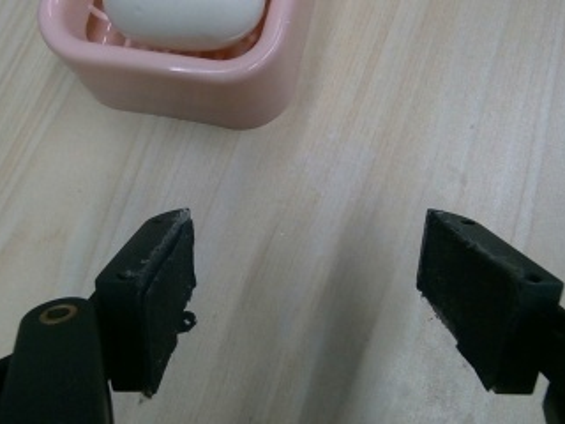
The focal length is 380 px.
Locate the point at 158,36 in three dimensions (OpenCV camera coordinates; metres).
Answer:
(-0.038, -0.054, 0.117)

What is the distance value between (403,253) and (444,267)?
47 millimetres

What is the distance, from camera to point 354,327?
5.19 inches

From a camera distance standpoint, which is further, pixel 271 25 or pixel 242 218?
pixel 242 218

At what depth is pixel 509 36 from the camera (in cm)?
15.0

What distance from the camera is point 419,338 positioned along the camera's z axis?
0.130m

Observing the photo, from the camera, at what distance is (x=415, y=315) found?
13.2cm

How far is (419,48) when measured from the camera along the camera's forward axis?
0.493 ft

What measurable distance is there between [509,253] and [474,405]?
7.6 centimetres

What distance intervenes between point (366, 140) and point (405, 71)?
32 millimetres

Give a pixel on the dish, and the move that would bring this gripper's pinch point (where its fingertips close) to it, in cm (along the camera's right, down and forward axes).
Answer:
(182, 83), offset (-3.9, -4.9, 0.9)

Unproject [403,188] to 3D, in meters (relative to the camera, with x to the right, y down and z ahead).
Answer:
(0.044, -0.009, 0.140)

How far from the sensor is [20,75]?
15.6cm

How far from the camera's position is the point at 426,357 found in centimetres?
12.9

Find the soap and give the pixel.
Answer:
(182, 18)

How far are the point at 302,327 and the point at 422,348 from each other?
0.041 meters

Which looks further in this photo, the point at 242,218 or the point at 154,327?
the point at 242,218

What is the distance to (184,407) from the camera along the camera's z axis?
5.08 inches
